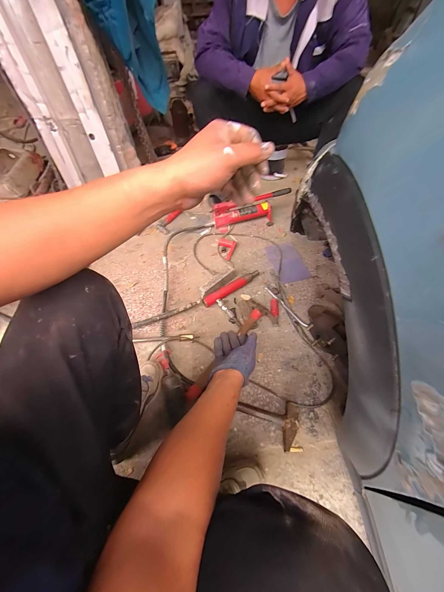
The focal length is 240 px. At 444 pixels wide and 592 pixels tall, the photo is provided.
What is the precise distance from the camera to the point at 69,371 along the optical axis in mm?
331

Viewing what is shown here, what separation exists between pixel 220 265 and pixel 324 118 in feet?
2.534

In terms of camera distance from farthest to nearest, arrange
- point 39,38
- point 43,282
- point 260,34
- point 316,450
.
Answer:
point 260,34
point 39,38
point 316,450
point 43,282

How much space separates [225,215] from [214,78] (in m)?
0.510

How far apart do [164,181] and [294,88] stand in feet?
2.981

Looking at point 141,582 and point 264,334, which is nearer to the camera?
point 141,582

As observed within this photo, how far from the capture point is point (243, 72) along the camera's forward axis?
0.859 metres

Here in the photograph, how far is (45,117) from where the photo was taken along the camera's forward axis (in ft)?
3.125

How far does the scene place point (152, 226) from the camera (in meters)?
1.174

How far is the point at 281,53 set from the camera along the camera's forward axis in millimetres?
939

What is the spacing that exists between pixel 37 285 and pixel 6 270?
3.3 cm

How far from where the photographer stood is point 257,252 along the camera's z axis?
3.542 feet

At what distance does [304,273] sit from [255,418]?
0.610m

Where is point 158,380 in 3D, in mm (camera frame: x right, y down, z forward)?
(-190, 255, 707)

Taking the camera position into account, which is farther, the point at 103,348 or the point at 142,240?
the point at 142,240

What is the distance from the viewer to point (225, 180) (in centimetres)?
28.3

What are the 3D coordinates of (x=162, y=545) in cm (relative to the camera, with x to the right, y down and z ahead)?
(-5.8, 24.4, 22.9)

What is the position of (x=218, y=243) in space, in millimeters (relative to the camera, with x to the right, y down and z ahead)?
(-16, -249, 1107)

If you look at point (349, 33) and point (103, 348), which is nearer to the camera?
point (103, 348)

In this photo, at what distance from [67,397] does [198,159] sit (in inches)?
13.94

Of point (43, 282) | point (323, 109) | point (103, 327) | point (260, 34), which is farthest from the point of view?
point (323, 109)

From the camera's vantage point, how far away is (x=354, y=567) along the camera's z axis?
0.195 meters

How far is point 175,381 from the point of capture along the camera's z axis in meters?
0.669
